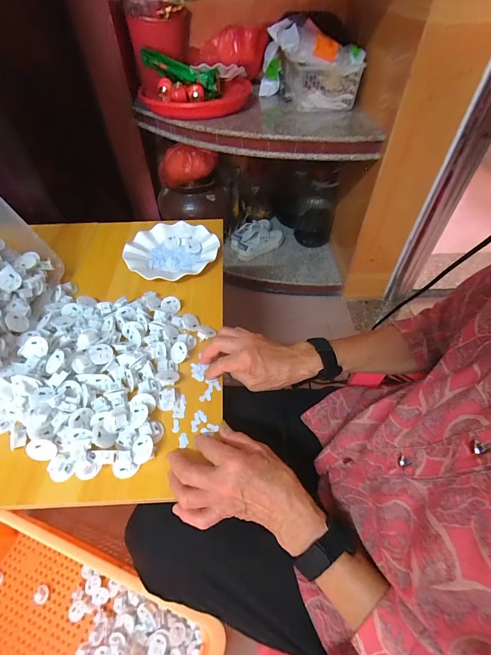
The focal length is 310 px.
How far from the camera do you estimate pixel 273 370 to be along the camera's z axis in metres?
0.41

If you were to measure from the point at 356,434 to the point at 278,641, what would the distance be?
25.2cm

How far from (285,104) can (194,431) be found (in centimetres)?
108.5

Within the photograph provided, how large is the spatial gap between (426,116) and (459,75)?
0.09 metres

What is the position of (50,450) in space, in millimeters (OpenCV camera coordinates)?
(-242, 152, 388)

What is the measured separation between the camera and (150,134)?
3.728ft

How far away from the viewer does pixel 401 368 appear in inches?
17.06

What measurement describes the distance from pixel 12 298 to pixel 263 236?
3.317ft

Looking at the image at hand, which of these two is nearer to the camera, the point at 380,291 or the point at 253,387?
the point at 253,387

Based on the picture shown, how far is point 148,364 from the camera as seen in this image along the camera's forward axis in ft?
1.48

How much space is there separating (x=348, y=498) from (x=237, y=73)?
1.22m

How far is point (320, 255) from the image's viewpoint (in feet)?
4.44

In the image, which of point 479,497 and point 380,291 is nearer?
point 479,497

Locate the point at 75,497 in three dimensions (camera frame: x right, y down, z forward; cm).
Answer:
(-19.9, 19.9, 36.5)

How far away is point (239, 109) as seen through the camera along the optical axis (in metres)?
0.97

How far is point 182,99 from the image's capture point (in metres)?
0.92

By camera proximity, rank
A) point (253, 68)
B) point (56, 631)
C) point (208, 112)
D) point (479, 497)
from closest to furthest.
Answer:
1. point (479, 497)
2. point (56, 631)
3. point (208, 112)
4. point (253, 68)

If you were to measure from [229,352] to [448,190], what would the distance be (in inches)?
36.08

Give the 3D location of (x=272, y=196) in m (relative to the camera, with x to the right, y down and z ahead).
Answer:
(0.131, -0.624, 1.491)

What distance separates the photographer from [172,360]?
471mm

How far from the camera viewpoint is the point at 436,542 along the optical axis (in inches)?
9.10

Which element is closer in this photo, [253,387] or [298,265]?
[253,387]

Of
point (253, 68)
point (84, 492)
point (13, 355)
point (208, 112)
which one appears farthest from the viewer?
point (253, 68)
